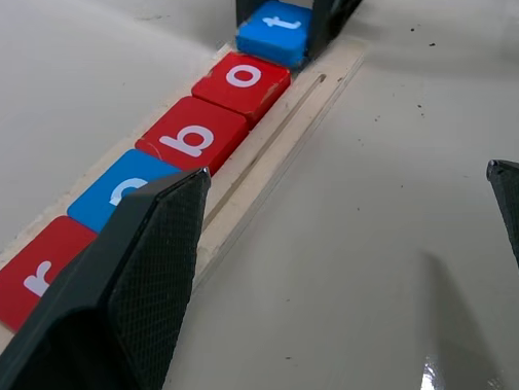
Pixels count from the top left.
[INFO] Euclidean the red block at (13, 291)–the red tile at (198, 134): 6.9 centimetres.
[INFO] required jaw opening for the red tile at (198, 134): 2.9 centimetres.
